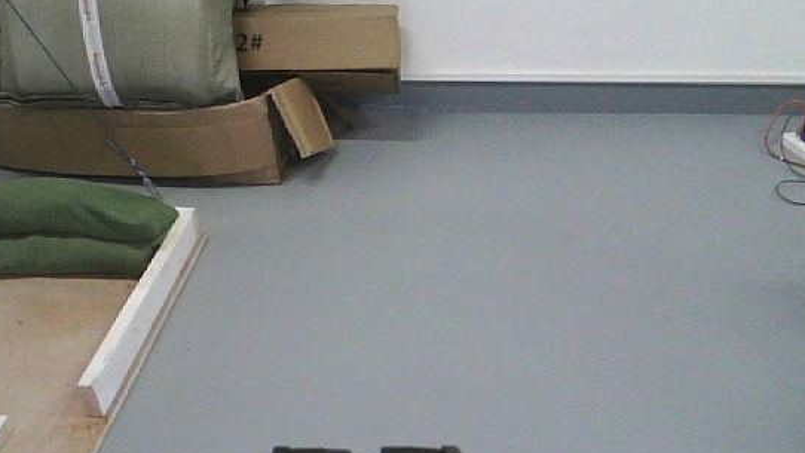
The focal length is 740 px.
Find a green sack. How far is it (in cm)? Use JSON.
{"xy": [36, 204], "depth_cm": 170.4}
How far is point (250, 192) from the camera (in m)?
2.141
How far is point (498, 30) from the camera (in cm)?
240.3
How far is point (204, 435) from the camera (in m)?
1.373
